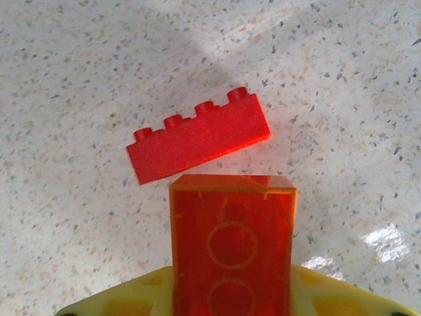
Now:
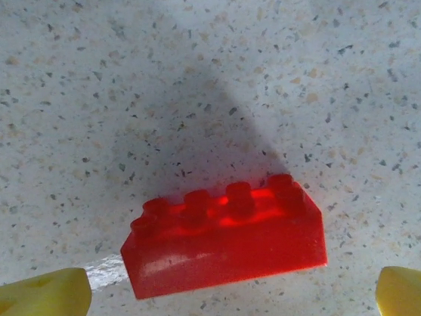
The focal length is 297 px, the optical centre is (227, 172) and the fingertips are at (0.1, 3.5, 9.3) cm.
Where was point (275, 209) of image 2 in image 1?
[228, 104]
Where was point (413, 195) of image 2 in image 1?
[362, 97]
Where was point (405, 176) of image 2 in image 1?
[350, 82]
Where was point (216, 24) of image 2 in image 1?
[183, 6]
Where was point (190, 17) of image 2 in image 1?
[167, 6]
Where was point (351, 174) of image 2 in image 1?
[302, 89]
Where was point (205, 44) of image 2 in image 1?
[178, 20]
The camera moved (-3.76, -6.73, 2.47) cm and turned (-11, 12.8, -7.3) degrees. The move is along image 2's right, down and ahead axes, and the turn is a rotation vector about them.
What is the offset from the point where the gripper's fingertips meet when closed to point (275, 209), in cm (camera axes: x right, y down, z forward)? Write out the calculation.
Match in image 1: (228, 104)
Lens distortion: small
Without the rotation = (228, 104) rotated by (11, -12.8, 7.3) degrees = (172, 34)
Shift in y = 34 - 209 = -175 px
Pixels from centre = 34 - 172 = -138 px
Depth = (focal length · move down - pixels from centre · move ahead) / shift = (297 · (-6.73) - (-138) · 2.47) / (-175) = (-1998.81 - (-340.86)) / (-175) = -1657.95 / (-175) = 9.5 cm
Right of the camera = (x - centre x) · depth / focal length = (275 - 227) · 9.5 / 297 = 1.5 cm
Down from the camera = (y - centre y) · depth / focal length = (209 - 172) · 9.5 / 297 = 1.2 cm
Offset = (right, down, depth) - fingertips = (1.5, 1.2, 9.5) - (0.1, 3.5, 9.3) = (1.4, -2.3, 0.2) cm
Between the fingers? no
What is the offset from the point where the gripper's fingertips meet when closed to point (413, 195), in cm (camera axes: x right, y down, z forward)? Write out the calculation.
Match in image 1: (362, 97)
Lens distortion: small
Without the rotation = (362, 97) rotated by (11, -12.8, 7.3) degrees = (306, 55)
Shift in y = 55 - 195 = -140 px
Pixels from centre = 55 - 172 = -117 px
Depth = (focal length · move down - pixels from centre · move ahead) / shift = (297 · (-6.73) - (-117) · 2.47) / (-140) = (-1998.81 - (-288.99)) / (-140) = -1709.82 / (-140) = 12.2 cm
Right of the camera = (x - centre x) · depth / focal length = (413 - 227) · 12.2 / 297 = 7.6 cm
Down from the camera = (y - centre y) · depth / focal length = (195 - 172) · 12.2 / 297 = 0.9 cm
Offset = (right, down, depth) - fingertips = (7.6, 0.9, 12.2) - (0.1, 3.5, 9.3) = (7.5, -2.6, 2.9) cm
Between the fingers? no
